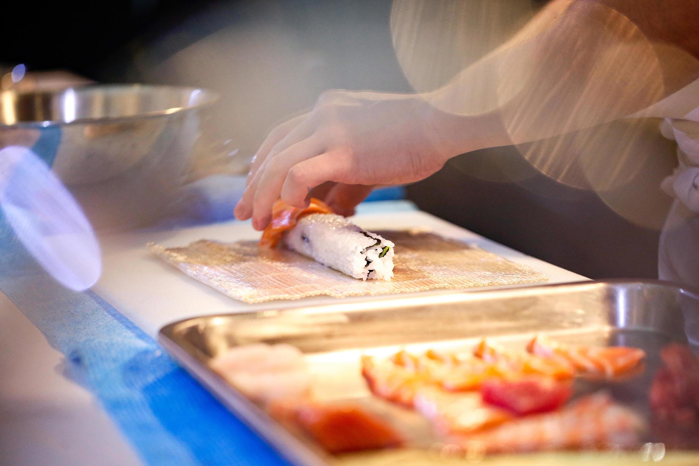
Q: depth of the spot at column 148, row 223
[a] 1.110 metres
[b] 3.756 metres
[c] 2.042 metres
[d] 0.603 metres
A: a
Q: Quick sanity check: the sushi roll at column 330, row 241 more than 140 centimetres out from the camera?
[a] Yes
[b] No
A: b
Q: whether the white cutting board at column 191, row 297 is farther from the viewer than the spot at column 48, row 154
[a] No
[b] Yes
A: a
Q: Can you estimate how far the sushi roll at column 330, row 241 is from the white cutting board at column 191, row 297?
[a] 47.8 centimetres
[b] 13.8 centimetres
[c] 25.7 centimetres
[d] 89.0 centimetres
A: b
